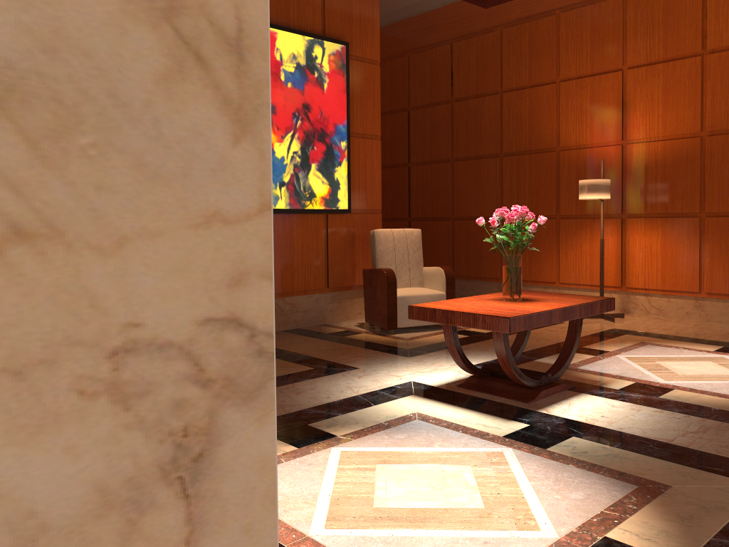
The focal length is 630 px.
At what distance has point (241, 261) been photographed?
28 centimetres

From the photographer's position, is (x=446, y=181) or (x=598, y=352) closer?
(x=598, y=352)

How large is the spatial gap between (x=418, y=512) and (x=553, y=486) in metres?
0.58

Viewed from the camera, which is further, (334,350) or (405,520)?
(334,350)

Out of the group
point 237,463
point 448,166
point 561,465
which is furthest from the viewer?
point 448,166

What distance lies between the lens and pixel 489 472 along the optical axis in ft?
8.51

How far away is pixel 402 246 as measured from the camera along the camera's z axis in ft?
20.7

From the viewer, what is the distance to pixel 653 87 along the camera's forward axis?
661 cm

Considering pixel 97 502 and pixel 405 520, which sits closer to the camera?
pixel 97 502

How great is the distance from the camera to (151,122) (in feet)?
0.82

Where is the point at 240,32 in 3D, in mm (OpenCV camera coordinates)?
(-54, -94, 274)

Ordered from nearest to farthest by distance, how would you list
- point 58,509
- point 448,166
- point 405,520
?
1. point 58,509
2. point 405,520
3. point 448,166

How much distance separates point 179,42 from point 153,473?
0.17 meters

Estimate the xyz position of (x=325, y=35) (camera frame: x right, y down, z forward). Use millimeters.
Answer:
(-388, -2130, 6311)

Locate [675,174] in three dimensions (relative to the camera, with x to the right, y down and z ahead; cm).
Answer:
(320, -76, 647)

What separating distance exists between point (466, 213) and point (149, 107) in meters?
8.37

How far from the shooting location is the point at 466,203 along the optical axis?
8470 mm

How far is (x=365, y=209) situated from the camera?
22.1 ft

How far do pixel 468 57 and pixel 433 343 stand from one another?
4557mm

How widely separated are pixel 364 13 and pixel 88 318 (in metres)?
6.90

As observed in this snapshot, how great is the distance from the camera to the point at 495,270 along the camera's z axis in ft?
26.8

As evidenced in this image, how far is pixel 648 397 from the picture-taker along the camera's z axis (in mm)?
3669

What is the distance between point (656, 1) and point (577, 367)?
4300 mm
